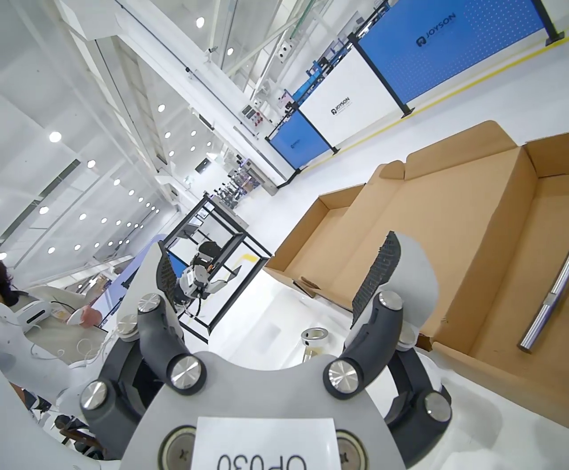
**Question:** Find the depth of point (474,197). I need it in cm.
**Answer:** Approximately 28.7 centimetres.

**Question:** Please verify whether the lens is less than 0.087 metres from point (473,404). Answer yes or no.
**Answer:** no

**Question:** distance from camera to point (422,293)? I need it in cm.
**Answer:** About 8.2 centimetres from the camera.

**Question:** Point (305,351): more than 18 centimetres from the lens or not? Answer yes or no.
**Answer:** yes

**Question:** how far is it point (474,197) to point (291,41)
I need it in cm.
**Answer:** 573.3 centimetres or so.

